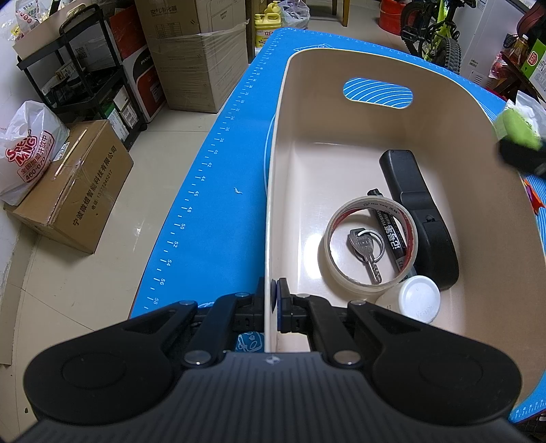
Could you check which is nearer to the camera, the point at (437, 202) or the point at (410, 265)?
point at (410, 265)
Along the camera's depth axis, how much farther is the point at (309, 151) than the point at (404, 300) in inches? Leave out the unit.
4.9
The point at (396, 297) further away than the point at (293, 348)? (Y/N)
N
